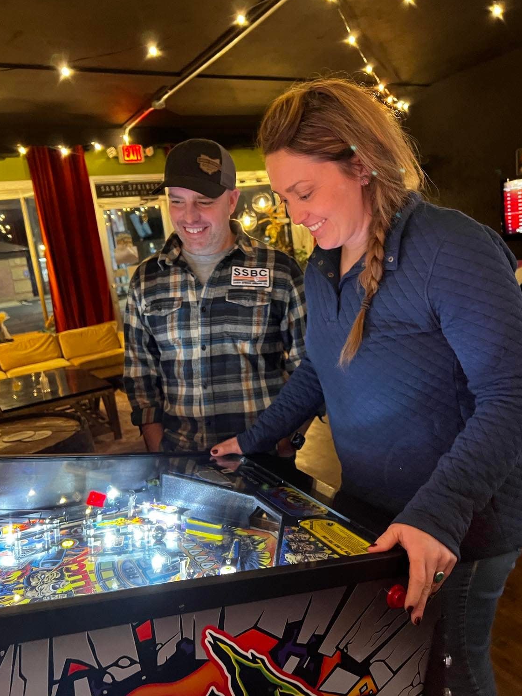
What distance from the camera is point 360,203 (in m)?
1.07

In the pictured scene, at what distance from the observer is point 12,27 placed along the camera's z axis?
388 centimetres

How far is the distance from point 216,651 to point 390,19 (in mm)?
5107

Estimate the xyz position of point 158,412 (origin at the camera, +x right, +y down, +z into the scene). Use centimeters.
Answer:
(-34, 21, 188)

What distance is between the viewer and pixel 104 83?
5.35m

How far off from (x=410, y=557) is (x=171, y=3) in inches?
159

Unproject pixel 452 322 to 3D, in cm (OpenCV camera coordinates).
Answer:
(30, -4, 91)

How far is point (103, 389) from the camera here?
4.62m

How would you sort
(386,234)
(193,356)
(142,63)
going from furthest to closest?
(142,63) → (193,356) → (386,234)

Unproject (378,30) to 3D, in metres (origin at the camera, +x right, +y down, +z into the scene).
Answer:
(1.00, -2.72, 4.91)

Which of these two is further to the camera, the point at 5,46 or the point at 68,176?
the point at 68,176

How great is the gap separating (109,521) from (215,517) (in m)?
0.22

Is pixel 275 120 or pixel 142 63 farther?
pixel 142 63

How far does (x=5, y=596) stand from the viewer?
37.1 inches

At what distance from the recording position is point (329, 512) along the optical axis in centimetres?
101

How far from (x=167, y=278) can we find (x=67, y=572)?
3.33 feet

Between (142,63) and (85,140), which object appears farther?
(85,140)

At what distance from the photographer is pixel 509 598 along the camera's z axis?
2.33 metres

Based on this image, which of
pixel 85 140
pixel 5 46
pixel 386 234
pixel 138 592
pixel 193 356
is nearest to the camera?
pixel 138 592

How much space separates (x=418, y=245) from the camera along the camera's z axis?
3.21 ft

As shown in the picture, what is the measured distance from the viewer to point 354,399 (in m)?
1.10

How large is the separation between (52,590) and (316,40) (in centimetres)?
507

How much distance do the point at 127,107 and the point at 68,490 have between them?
5.92 metres
